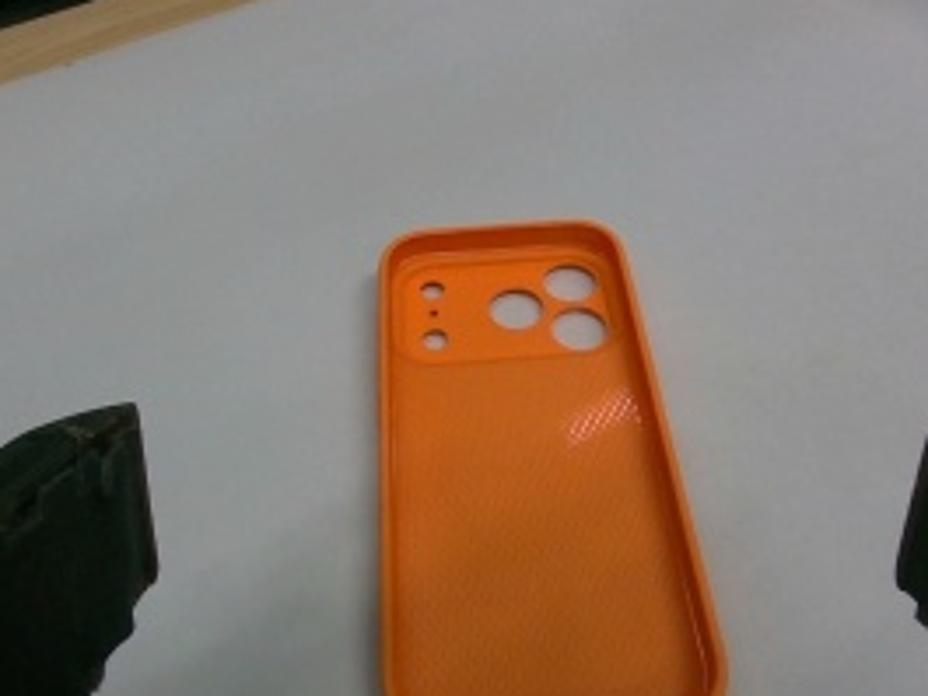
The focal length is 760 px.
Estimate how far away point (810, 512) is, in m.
0.193
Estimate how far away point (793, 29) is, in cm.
32.5
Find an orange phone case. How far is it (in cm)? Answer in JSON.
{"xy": [551, 627], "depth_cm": 17.8}
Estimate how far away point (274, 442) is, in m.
0.213
